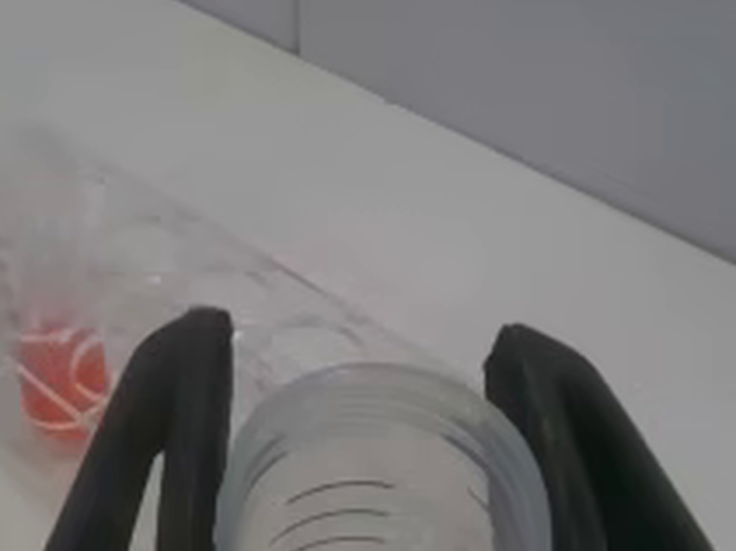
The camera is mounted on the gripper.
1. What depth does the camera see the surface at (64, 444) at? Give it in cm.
38.4 cm.
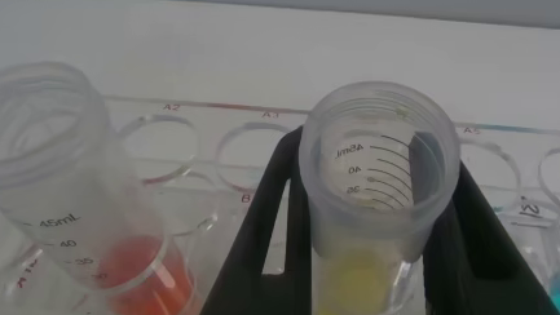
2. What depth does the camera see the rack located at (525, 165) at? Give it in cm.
22.3 cm.
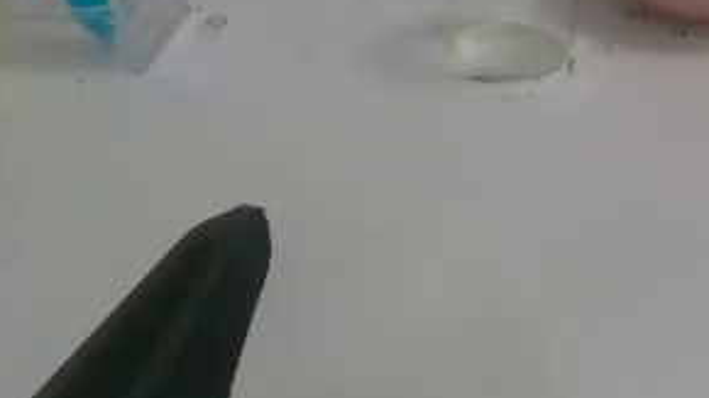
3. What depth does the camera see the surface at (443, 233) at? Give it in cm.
34.0 cm.
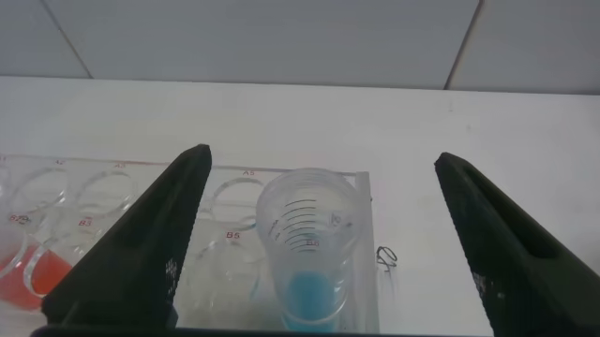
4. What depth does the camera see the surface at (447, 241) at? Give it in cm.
21.1 cm.
